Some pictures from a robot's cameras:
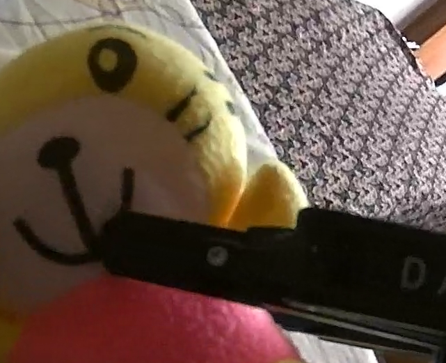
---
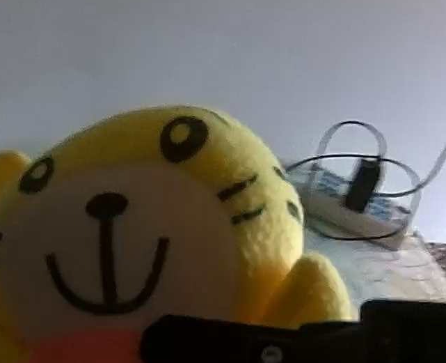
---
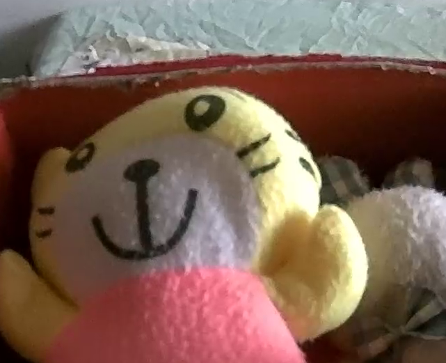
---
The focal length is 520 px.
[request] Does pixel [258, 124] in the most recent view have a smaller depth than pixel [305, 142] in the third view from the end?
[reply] Yes
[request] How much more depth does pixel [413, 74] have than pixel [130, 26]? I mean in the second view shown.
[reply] 18.8 centimetres
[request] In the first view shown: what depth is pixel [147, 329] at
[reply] 12.5 centimetres
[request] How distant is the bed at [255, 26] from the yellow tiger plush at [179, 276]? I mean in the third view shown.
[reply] 45.2 centimetres
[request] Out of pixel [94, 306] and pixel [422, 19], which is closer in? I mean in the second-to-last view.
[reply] Pixel [94, 306]
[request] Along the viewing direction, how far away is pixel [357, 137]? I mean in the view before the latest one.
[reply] 83.9 centimetres
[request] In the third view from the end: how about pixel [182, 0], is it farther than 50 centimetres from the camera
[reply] No
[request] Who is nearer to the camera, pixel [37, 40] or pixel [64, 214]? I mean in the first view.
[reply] Pixel [64, 214]
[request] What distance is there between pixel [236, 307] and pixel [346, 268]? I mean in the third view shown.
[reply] 3.9 centimetres
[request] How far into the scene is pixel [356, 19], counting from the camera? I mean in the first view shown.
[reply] 93.2 centimetres
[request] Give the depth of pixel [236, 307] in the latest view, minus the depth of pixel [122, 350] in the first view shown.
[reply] 3.5 centimetres
